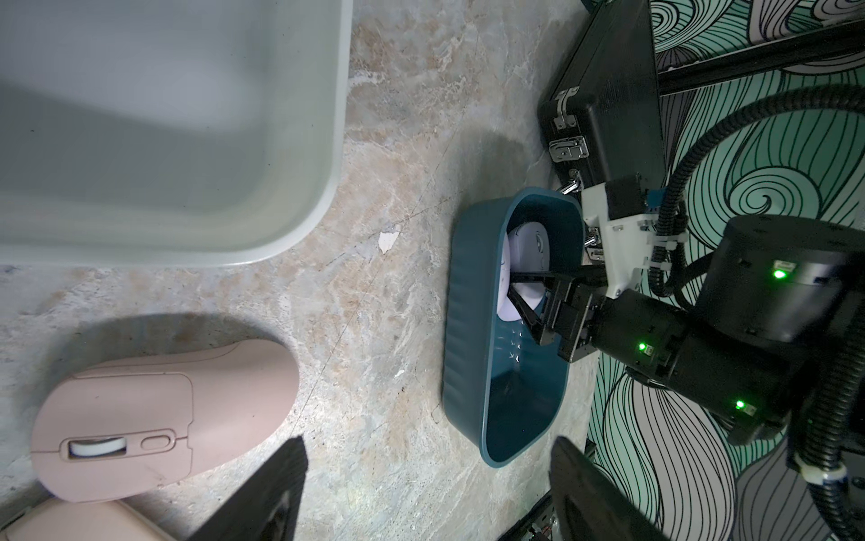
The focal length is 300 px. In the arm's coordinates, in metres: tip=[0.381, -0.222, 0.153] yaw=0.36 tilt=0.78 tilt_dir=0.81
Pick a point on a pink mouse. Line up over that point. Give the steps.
Pink mouse: at (158, 412)
Going straight down, the gripper lands at: (285, 332)
Gap right in the picture: about -0.064 m
Gap up in the picture: about -0.012 m
Picture right, in the arm's axes = (cos(yaw), sin(yaw)) = (cos(0.36), sin(0.36)) = (0.936, 0.352)
Picture up, in the arm's axes = (-sin(yaw), cos(yaw)) = (-0.352, 0.936)
Move = gap right * picture right + gap up * picture up = -0.064 * (0.936, 0.352) + (-0.012) * (-0.352, 0.936) = (-0.056, -0.034) m
Target = tip + move = (0.381, -0.222) + (-0.056, -0.034) = (0.325, -0.256) m
Distance to move = sqrt((-0.056)^2 + (-0.034)^2) = 0.066 m
Lined up before moving (within 0.02 m)? 0.066 >= 0.02, so no
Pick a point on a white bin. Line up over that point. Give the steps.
White bin: at (188, 140)
Going straight down, the gripper lands at: (285, 332)
Gap right in the picture: about -0.041 m
Gap up in the picture: about 0.105 m
Picture right, in the arm's axes = (cos(yaw), sin(yaw)) = (cos(0.36), sin(0.36)) = (0.936, 0.352)
Picture up, in the arm's axes = (-sin(yaw), cos(yaw)) = (-0.352, 0.936)
Move = gap right * picture right + gap up * picture up = -0.041 * (0.936, 0.352) + 0.105 * (-0.352, 0.936) = (-0.075, 0.084) m
Target = tip + move = (0.381, -0.222) + (-0.075, 0.084) = (0.306, -0.138) m
Distance to move = sqrt((-0.075)^2 + 0.084^2) = 0.113 m
Lined up before moving (within 0.02 m)? 0.113 >= 0.02, so no
